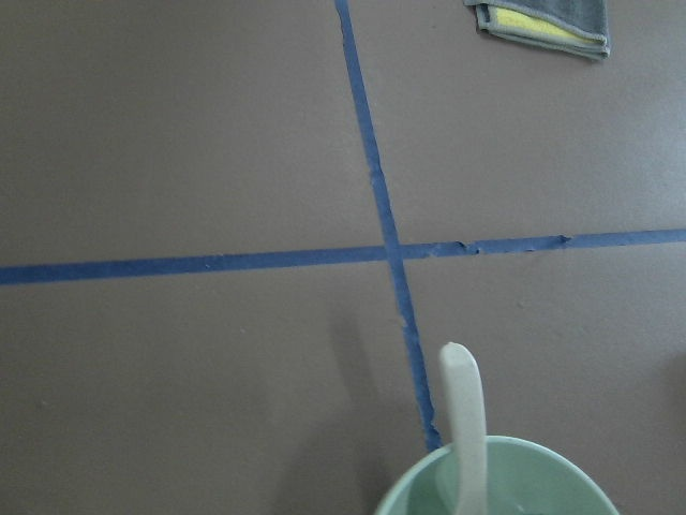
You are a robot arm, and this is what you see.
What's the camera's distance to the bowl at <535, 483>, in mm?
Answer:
243 mm
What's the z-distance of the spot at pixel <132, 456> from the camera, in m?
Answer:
0.243 m
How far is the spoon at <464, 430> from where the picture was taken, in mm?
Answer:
217 mm
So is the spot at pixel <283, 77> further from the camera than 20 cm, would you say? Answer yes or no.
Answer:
Yes
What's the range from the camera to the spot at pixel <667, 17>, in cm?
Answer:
46.4 cm
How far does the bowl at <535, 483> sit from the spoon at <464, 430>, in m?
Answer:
0.059 m
